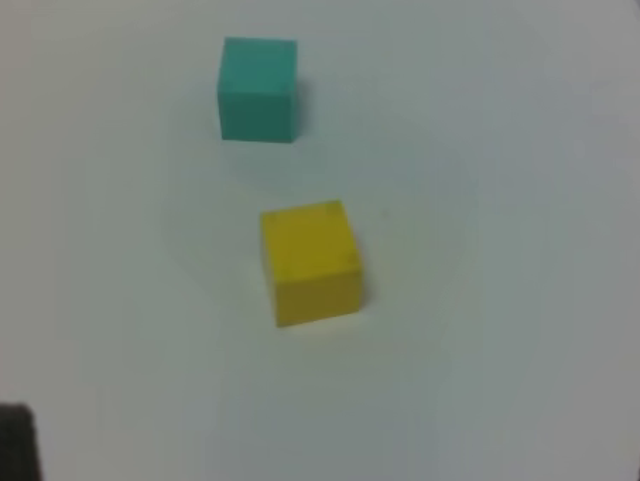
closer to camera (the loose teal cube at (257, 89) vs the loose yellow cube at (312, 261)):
The loose yellow cube
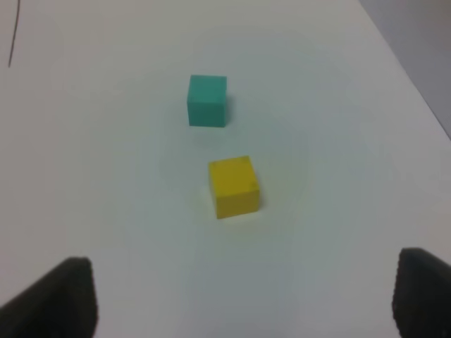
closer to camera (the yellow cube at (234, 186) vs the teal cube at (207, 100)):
The yellow cube
